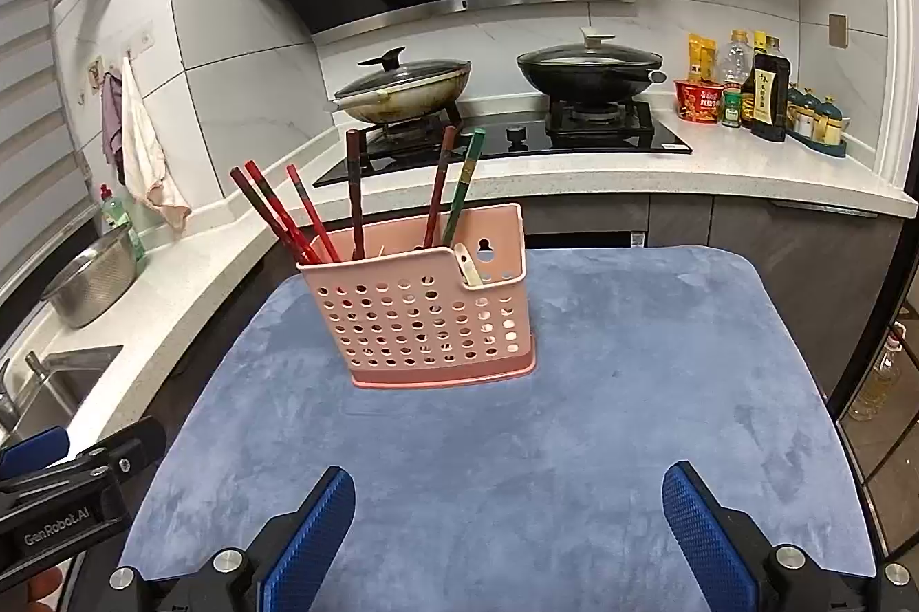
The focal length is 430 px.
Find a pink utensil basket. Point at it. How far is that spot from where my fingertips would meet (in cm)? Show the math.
Where the fingertips would meet: at (514, 474), depth: about 12.9 cm
Pink utensil basket: at (406, 322), depth: about 34.8 cm
Ahead = object depth - fingertip depth = 34.8 - 12.9 = 21.9 cm
Right of the fingertips: about -8.8 cm
Down from the fingertips: about -6.6 cm
Total distance = sqrt(ahead^2 + right^2 + down^2) = sqrt(21.9^2 + (-8.8)^2 + (-6.6)^2) = 24.5 cm
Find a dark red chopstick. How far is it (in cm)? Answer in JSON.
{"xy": [437, 194], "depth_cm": 33.2}
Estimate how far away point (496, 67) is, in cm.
98.7
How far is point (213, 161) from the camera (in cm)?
63.0
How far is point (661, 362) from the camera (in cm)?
38.8
